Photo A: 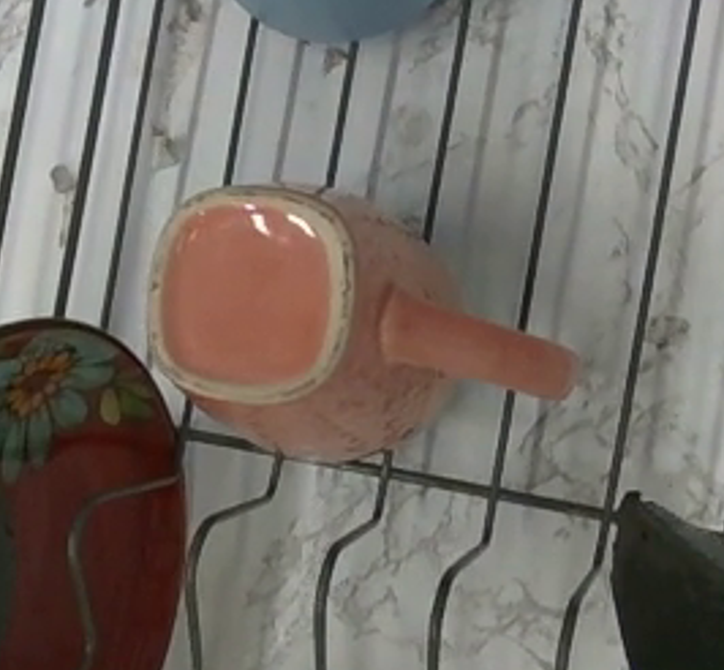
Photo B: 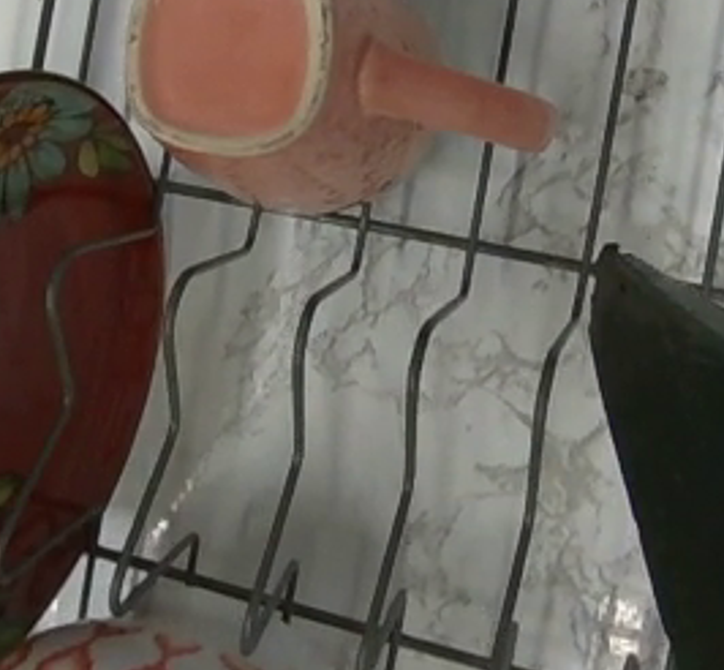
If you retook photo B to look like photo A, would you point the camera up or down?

Up

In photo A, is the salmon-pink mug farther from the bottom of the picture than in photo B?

No

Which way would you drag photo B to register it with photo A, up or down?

Down

